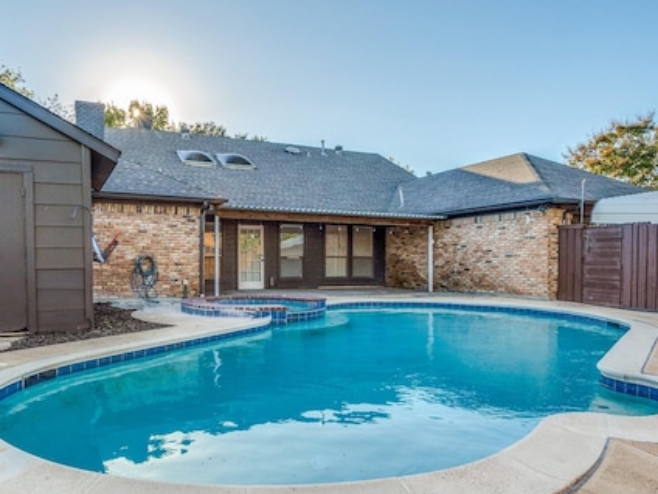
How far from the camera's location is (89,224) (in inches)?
235

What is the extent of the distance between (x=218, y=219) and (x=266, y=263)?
2.99 m

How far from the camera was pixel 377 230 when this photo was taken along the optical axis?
16142 millimetres

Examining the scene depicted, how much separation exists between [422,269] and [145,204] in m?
8.78

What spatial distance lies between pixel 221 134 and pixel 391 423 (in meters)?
31.9

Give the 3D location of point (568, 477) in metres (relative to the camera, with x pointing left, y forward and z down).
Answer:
(-1.13, 2.29, 1.10)

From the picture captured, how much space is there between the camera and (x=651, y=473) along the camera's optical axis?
2.44m

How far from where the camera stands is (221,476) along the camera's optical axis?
2.77 metres

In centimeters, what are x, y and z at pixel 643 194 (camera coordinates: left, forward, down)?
(-713, 1154, -117)

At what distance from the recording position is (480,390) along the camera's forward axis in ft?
16.2

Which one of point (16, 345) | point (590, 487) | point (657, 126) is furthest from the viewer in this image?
point (657, 126)

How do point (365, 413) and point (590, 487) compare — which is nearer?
point (590, 487)

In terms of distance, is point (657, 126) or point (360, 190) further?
point (657, 126)

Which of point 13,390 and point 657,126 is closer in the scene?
point 13,390

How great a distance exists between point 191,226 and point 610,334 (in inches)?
337

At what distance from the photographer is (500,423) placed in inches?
157

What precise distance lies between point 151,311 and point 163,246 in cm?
260

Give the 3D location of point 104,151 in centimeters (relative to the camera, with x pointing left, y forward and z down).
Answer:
(319, 615, -135)

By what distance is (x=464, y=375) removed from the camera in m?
5.53

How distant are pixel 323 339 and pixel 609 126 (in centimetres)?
2268

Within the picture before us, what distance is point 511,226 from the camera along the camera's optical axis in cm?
1251

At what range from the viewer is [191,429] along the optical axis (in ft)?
11.7

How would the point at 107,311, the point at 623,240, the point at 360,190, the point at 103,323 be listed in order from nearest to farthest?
the point at 103,323 < the point at 107,311 < the point at 623,240 < the point at 360,190
